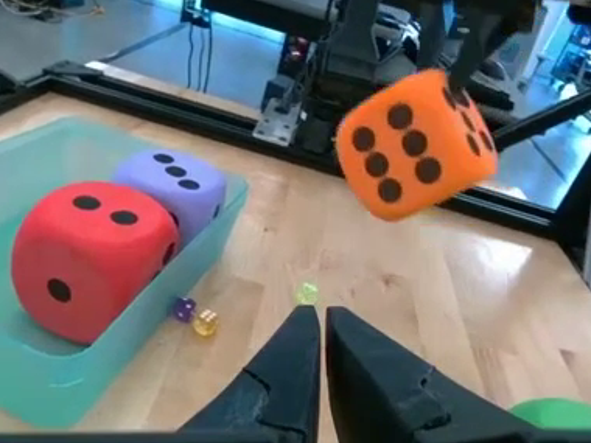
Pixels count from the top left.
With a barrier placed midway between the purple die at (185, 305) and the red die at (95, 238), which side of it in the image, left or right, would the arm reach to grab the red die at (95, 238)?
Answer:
left
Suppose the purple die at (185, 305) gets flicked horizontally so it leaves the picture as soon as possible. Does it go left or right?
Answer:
left
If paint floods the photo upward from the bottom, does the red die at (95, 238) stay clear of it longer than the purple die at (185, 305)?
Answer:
yes
